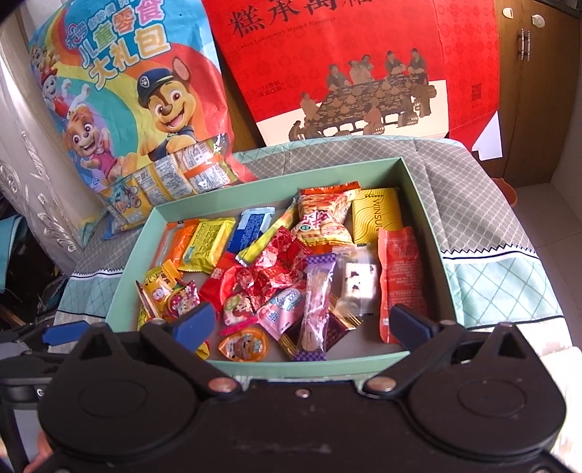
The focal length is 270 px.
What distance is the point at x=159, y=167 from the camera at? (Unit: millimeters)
about 392 mm

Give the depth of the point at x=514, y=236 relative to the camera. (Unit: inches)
about 10.3 in

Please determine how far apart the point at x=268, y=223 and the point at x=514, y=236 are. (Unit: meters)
about 0.331 m

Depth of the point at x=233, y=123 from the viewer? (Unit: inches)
about 18.2 in

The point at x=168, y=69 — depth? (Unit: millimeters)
about 327 mm

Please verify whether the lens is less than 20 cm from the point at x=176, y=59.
nope

